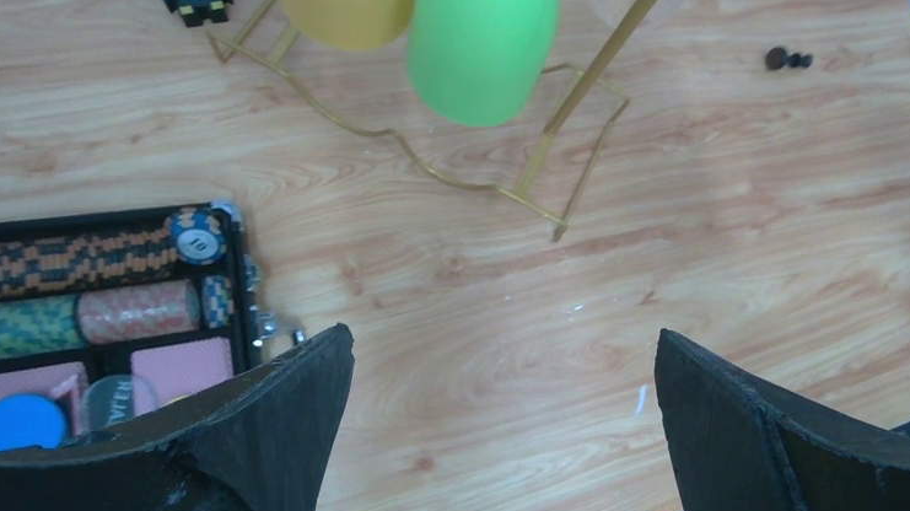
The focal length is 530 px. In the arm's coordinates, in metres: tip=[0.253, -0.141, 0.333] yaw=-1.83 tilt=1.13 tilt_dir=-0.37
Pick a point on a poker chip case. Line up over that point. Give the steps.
Poker chip case: pixel (122, 322)
Spot straight below the gripper: (414, 381)
Error right in the image ≈ -0.211 m
Error up in the image ≈ 0.035 m
Image right, in the arm's axes = (cos(yaw), sin(yaw)) = (cos(-1.83), sin(-1.83)) = (-0.256, -0.967)
Image up, in the arm's axes = (-sin(yaw), cos(yaw)) = (0.967, -0.256)
Move = error right · image right + error up · image up = -0.211 · (-0.256, -0.967) + 0.035 · (0.967, -0.256) = (0.088, 0.195) m
New position = tip + move = (0.253, -0.141) + (0.088, 0.195) = (0.341, 0.054) m
Length of the move = √(0.088² + 0.195²) = 0.214 m
Already lined up (within 0.02 m)? 0.214 ≥ 0.02, so no
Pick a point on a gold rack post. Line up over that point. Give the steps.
Gold rack post: pixel (588, 76)
Spot straight below the gripper: (414, 381)
Error right in the image ≈ 0.104 m
Error up in the image ≈ 0.215 m
Image right, in the arm's axes = (cos(yaw), sin(yaw)) = (cos(-1.83), sin(-1.83)) = (-0.256, -0.967)
Image up, in the arm's axes = (-sin(yaw), cos(yaw)) = (0.967, -0.256)
Move = error right · image right + error up · image up = 0.104 · (-0.256, -0.967) + 0.215 · (0.967, -0.256) = (0.181, -0.156) m
New position = tip + move = (0.253, -0.141) + (0.181, -0.156) = (0.434, -0.297) m
Length of the move = √(0.181² + (-0.156)²) = 0.239 m
Already lined up (within 0.02 m)? 0.239 ≥ 0.02, so no
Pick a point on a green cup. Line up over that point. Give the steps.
Green cup: pixel (483, 27)
Spot straight below the gripper: (414, 381)
Error right in the image ≈ 0.006 m
Error up in the image ≈ 0.161 m
Image right, in the arm's axes = (cos(yaw), sin(yaw)) = (cos(-1.83), sin(-1.83)) = (-0.256, -0.967)
Image up, in the arm's axes = (-sin(yaw), cos(yaw)) = (0.967, -0.256)
Move = error right · image right + error up · image up = 0.006 · (-0.256, -0.967) + 0.161 · (0.967, -0.256) = (0.154, -0.047) m
New position = tip + move = (0.253, -0.141) + (0.154, -0.047) = (0.407, -0.188) m
Length of the move = √(0.154² + (-0.047)²) = 0.161 m
Already lined up (within 0.02 m)? 0.161 ≥ 0.02, so no
